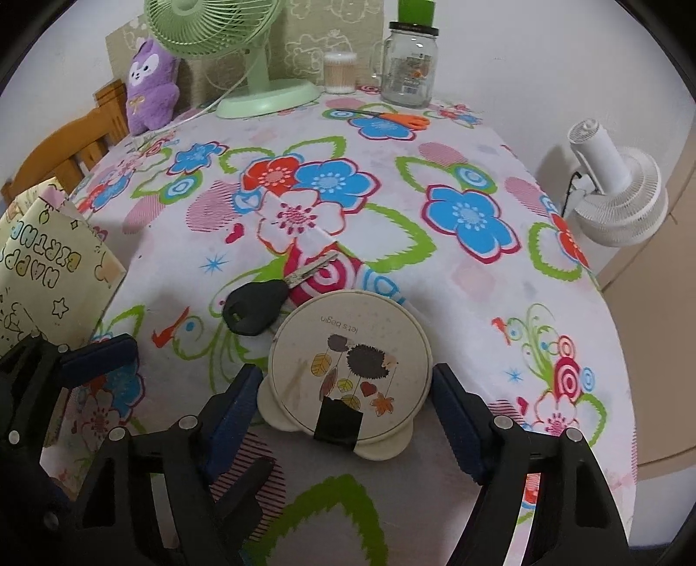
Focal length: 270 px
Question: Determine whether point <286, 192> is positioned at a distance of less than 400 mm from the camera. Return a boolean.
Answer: True

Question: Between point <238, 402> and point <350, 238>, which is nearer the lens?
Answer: point <238, 402>

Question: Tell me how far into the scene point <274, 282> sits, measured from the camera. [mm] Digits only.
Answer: 145

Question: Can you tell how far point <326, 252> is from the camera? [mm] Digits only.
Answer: 159

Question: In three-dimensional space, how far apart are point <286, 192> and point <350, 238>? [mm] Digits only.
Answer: 71

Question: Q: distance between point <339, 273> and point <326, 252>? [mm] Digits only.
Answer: 18

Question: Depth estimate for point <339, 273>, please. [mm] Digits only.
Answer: 151

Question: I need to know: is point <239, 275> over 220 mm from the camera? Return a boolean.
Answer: False

